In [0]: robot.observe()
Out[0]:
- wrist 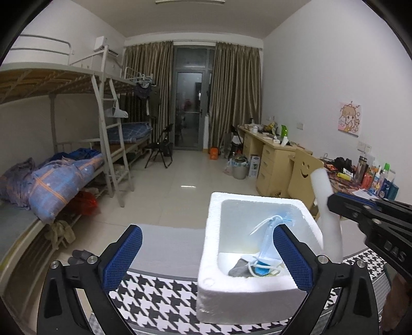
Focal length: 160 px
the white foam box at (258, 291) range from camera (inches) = 5
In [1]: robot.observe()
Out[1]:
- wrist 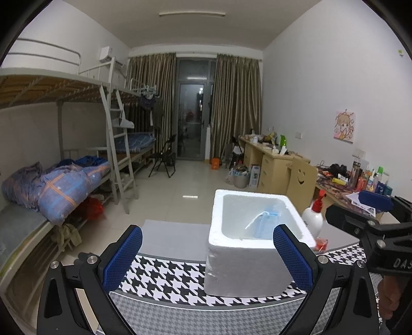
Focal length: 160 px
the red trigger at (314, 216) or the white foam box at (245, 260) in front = white foam box
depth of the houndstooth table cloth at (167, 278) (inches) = 11
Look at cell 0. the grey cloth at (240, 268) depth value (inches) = 10
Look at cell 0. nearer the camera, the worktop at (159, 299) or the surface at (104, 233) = worktop at (159, 299)
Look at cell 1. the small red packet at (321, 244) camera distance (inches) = 14
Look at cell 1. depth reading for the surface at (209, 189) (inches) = 99
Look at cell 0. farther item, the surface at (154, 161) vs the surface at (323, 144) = surface at (154, 161)
